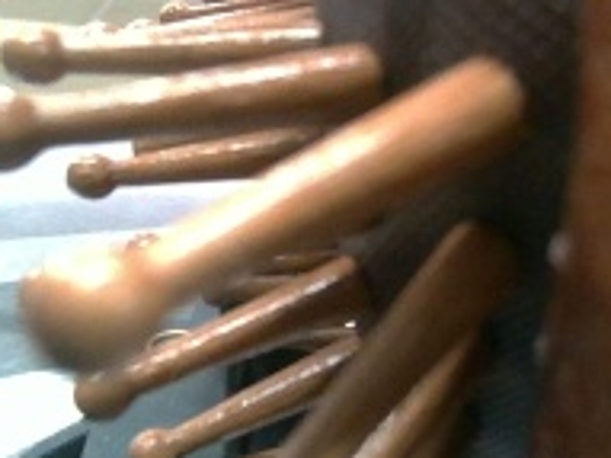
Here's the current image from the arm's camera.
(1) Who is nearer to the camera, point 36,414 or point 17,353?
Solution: Point 36,414.
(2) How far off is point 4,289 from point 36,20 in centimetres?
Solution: 58 cm.
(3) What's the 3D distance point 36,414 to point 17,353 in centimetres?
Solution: 106 cm.
